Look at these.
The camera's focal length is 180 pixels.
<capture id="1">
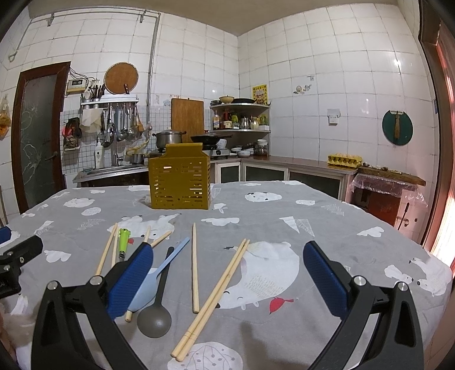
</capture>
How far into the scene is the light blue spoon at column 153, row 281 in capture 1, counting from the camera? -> 18.8 centimeters
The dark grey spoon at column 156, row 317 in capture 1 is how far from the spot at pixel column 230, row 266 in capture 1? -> 12.0 centimeters
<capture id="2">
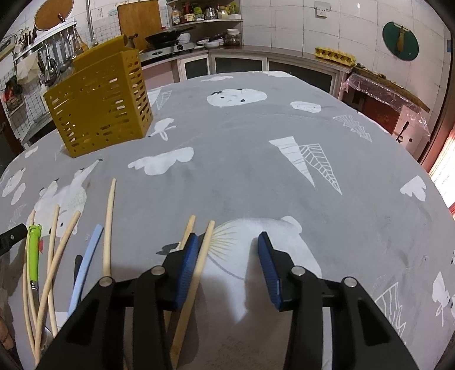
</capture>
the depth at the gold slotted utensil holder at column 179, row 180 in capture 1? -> 42.8 centimeters
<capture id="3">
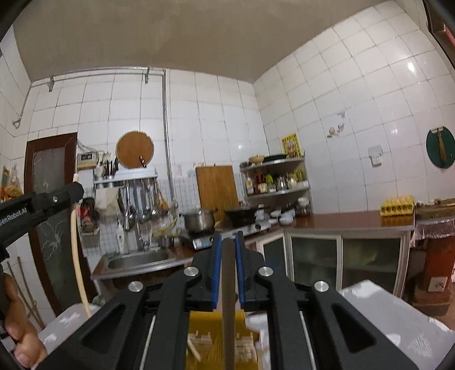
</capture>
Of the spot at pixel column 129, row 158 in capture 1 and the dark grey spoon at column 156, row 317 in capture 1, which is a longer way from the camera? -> the spot at pixel column 129, row 158 in capture 1
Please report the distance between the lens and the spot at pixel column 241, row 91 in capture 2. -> 33.1 centimeters
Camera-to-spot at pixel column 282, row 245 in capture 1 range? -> 27.7 centimeters
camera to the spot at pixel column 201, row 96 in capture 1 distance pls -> 204.2 centimeters
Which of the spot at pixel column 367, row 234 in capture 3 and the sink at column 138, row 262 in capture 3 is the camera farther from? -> the sink at column 138, row 262 in capture 3
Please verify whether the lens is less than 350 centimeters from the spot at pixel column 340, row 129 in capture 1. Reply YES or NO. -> YES
